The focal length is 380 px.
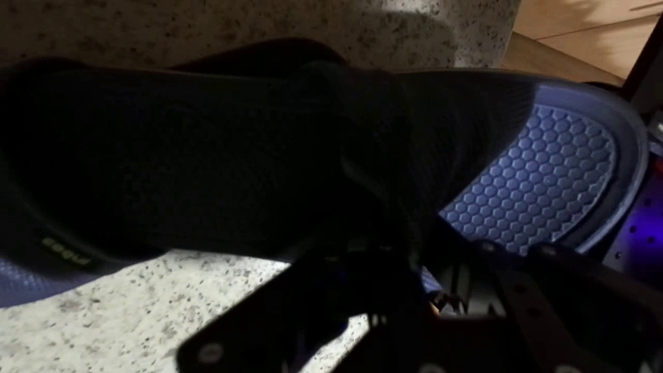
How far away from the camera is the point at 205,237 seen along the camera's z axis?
0.17 meters

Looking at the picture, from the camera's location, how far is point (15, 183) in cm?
14.3

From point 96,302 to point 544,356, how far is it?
0.25 m

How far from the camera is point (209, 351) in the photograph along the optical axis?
3.20 inches

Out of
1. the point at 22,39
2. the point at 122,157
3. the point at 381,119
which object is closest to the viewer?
the point at 381,119

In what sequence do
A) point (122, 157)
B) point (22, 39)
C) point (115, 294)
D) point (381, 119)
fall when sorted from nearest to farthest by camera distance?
point (381, 119), point (122, 157), point (22, 39), point (115, 294)

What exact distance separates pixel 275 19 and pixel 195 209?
4.74 inches

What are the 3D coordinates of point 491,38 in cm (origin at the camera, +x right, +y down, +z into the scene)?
(10.4, -9.9, 25.2)

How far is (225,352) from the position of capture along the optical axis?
0.08m

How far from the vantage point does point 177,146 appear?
161 millimetres

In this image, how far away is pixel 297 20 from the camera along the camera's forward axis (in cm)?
22.1

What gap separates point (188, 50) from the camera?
0.21 metres

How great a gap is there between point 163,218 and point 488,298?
0.449 ft

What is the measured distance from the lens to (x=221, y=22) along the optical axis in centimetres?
21.2

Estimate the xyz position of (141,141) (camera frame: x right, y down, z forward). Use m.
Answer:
(-0.082, -0.019, 0.161)

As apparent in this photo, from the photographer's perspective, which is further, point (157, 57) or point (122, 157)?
point (157, 57)

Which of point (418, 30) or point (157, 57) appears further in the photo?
point (418, 30)

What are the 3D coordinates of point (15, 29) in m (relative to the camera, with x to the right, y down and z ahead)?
(-0.163, -0.081, 0.195)

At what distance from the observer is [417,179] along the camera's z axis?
0.14m

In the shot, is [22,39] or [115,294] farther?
[115,294]

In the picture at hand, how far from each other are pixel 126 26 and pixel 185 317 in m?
0.18

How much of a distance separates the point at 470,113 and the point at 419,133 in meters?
0.02

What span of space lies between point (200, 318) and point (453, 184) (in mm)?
193
